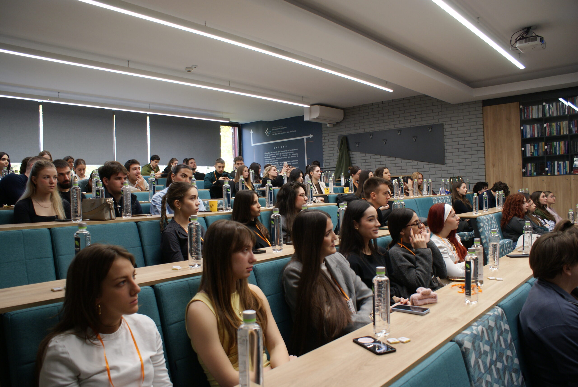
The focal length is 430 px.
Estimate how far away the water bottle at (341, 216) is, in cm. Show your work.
Endpoints: (347, 201), (338, 232)
Physical span ≈ 23.3 cm
Apparent span = √((347 - 338)² + (232 - 201)²) = 32 px
Distance = focal length × physical span / apparent span = 430 × 23.3 / 32 = 313.1 cm
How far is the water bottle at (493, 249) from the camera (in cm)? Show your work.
Endpoints: (494, 228), (493, 269)
Physical span ≈ 24.6 cm
Apparent span = √((494 - 493)² + (269 - 228)²) = 41 px
Distance = focal length × physical span / apparent span = 430 × 24.6 / 41 = 258.0 cm
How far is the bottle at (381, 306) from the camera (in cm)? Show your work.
Endpoints: (381, 266), (381, 337)
Physical span ≈ 25.1 cm
Apparent span = 337 - 266 = 71 px
Distance = focal length × physical span / apparent span = 430 × 25.1 / 71 = 152.0 cm
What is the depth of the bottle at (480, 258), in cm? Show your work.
Endpoints: (475, 238), (482, 284)
Physical span ≈ 26.3 cm
Apparent span = √((482 - 475)² + (284 - 238)²) = 47 px
Distance = focal length × physical span / apparent span = 430 × 26.3 / 47 = 240.6 cm
